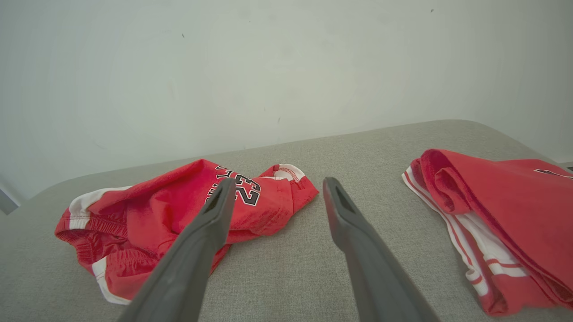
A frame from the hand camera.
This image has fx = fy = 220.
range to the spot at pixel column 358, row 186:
11.5 inches.
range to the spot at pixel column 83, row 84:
21.9 inches.
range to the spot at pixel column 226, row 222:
3.5 inches.
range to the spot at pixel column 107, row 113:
23.4 inches.
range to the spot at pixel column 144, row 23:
19.1 inches.
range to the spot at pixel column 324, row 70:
20.6 inches.
